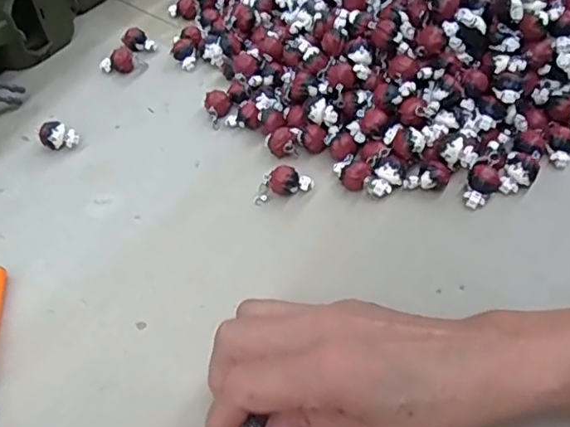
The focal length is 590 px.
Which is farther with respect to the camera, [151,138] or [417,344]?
[151,138]

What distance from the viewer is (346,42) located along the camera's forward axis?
0.416 m

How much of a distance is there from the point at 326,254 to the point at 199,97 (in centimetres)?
18.6

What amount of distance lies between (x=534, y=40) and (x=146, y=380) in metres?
0.329

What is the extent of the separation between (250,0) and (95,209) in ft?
0.762

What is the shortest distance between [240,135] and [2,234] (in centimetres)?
18.2

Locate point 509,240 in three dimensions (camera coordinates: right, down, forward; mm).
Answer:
(140, 17, 371)

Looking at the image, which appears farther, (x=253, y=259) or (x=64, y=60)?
(x=64, y=60)

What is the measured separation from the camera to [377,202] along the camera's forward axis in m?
0.390

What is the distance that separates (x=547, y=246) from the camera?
14.52 inches

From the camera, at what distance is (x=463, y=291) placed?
0.347 meters

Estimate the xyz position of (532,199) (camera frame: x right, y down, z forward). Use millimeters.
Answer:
(162, -9, 389)

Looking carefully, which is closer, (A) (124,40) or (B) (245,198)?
(B) (245,198)

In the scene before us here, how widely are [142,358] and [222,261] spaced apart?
78mm

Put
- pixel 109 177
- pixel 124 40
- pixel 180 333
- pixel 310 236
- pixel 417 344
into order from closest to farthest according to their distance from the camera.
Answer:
1. pixel 417 344
2. pixel 180 333
3. pixel 310 236
4. pixel 109 177
5. pixel 124 40

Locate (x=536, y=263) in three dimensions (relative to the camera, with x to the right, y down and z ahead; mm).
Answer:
(153, 30, 362)

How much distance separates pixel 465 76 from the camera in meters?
0.398

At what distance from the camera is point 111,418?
30.5 centimetres

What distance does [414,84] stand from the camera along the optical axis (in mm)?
398

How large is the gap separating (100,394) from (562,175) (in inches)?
12.70

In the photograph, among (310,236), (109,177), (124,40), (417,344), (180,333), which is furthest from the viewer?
(124,40)

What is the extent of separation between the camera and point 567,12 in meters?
0.404

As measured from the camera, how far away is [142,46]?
0.518 m
